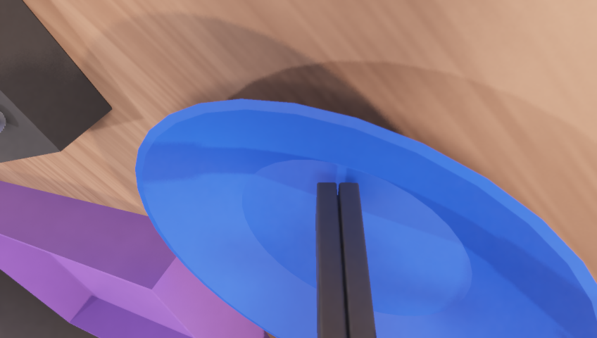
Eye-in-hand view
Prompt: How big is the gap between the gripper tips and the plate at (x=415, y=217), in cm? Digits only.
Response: 2.6

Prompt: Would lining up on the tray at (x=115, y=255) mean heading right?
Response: No

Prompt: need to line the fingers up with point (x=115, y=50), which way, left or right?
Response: left

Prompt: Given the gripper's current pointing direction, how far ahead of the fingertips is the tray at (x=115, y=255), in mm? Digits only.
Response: 33

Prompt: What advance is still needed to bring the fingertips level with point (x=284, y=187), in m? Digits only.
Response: 0.016

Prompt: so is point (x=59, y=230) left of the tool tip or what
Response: Yes

